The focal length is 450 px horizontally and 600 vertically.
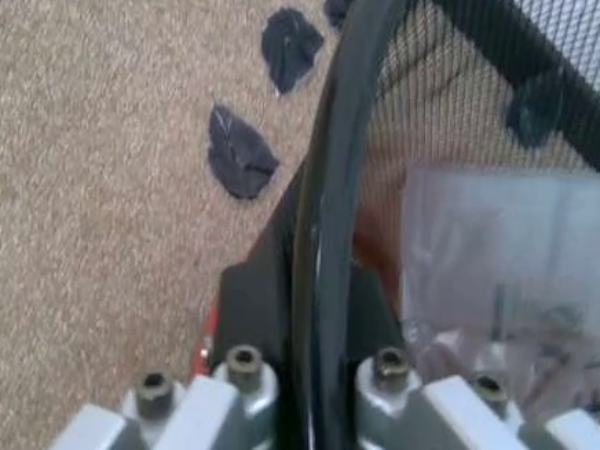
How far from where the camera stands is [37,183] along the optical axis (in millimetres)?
288

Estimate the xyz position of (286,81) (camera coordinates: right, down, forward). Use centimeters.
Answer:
(-1.2, -9.2, 39.3)

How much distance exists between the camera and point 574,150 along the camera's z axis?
0.530m

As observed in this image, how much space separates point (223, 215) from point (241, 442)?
0.271m

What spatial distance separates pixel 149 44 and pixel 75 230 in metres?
0.126

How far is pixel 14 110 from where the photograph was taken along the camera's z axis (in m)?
0.291

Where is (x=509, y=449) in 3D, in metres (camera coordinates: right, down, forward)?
(0.031, 0.025, 0.069)

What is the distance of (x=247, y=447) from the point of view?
0.085 m

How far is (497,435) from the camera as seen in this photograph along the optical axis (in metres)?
0.072

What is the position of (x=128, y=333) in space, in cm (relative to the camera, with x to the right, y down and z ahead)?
(-11.9, 5.7, 29.7)

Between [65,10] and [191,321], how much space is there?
7.77 inches

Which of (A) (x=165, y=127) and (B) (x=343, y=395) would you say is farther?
(A) (x=165, y=127)

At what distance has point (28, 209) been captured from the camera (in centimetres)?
28.2

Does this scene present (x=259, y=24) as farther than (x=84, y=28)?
Yes

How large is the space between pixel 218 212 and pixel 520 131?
0.336 meters

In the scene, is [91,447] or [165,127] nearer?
[91,447]

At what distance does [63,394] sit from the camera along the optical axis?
27.1 centimetres

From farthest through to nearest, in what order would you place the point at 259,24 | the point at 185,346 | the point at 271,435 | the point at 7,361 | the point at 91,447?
the point at 259,24
the point at 185,346
the point at 7,361
the point at 271,435
the point at 91,447

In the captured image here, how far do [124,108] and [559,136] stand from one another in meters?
0.455

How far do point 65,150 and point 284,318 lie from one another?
260 millimetres

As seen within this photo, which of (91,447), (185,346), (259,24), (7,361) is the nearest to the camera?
(91,447)

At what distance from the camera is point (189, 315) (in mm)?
319

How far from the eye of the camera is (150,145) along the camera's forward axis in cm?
33.0
